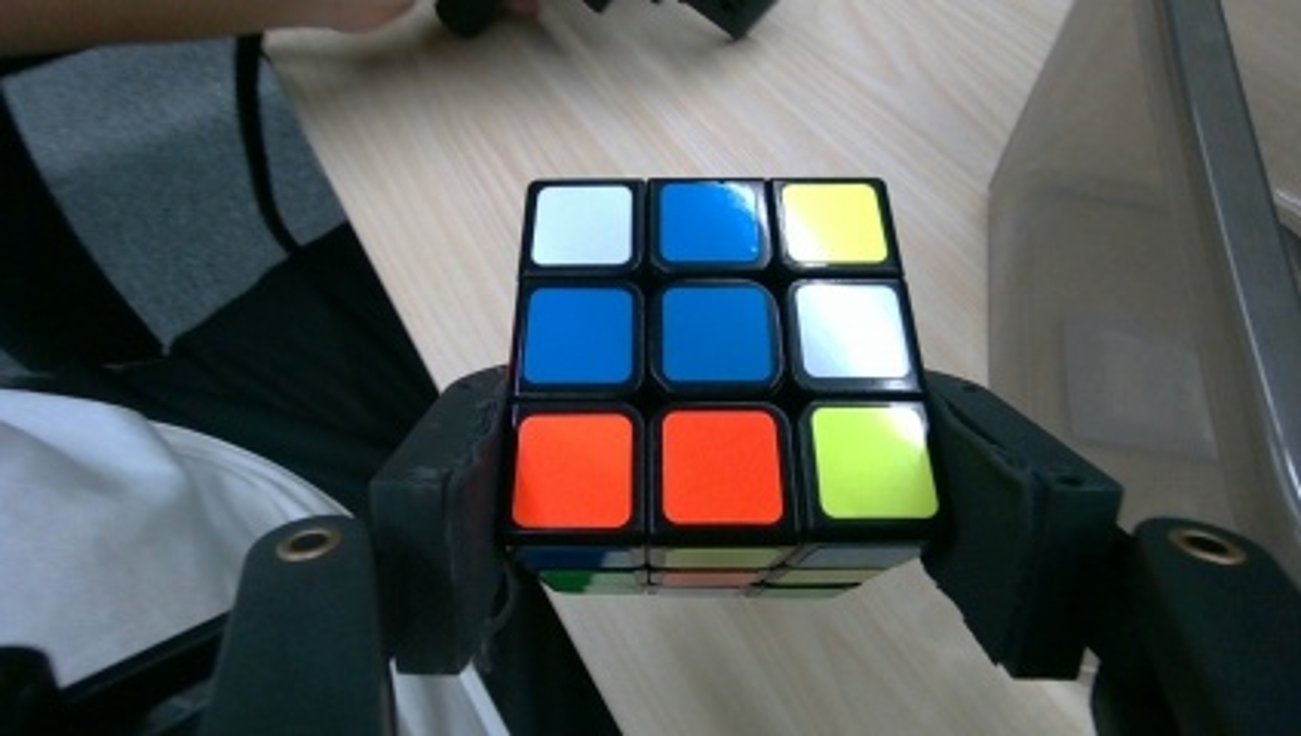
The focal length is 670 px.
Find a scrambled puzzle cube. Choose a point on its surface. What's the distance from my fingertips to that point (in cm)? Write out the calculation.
Where the fingertips would meet: at (702, 406), depth ≈ 11.2 cm
Scrambled puzzle cube: at (722, 375), depth ≈ 8.8 cm
Ahead = object depth − fingertip depth = 8.8 − 11.2 = -2.4 cm
Right of the fingertips ≈ 0.1 cm
Down from the fingertips ≈ -0.5 cm
Distance = √(ahead² + right² + down²) = √((-2.4)² + 0.1² + (-0.5)²) = 2.5 cm
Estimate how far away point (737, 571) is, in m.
0.093
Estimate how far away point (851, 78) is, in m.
0.304
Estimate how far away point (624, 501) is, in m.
0.081
